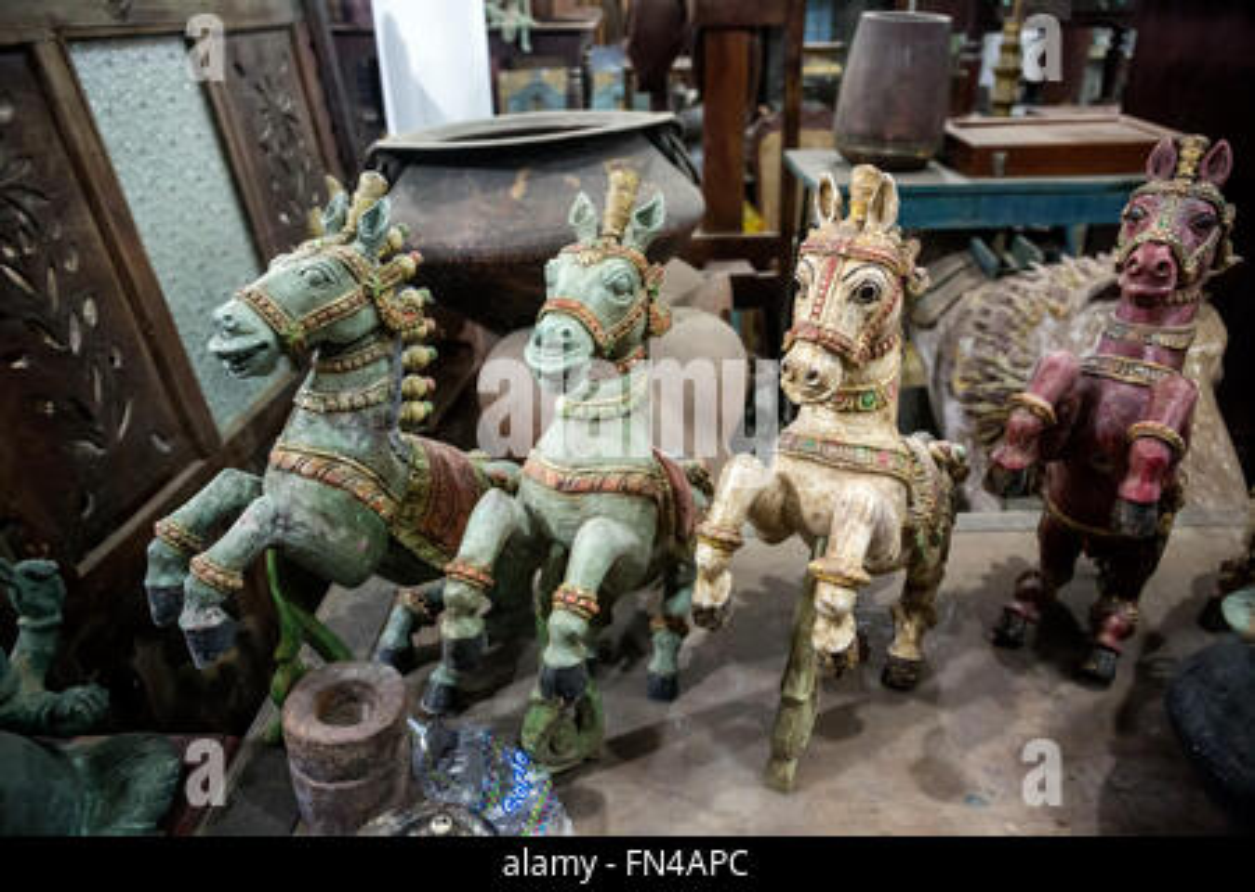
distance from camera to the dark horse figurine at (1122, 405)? About 1012 mm from the camera.
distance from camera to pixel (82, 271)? About 1126 mm from the camera.
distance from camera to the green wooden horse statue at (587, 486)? About 958 mm from the camera.
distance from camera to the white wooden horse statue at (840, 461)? About 916 mm from the camera.
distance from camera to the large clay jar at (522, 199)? About 1274 mm from the camera.
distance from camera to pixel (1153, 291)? About 994 mm from the camera.
